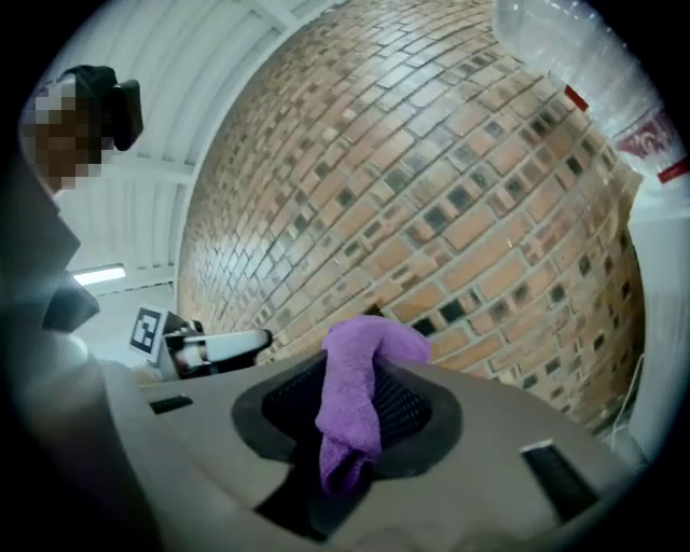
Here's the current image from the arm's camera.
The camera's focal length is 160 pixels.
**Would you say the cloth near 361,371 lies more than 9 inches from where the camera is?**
nope

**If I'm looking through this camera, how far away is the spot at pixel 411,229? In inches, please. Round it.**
13 inches

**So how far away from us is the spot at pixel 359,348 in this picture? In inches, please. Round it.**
4 inches

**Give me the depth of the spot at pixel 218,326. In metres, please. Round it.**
0.90 metres

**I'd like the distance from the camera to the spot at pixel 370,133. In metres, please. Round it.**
0.33 metres

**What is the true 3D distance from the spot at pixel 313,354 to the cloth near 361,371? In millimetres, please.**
34 millimetres

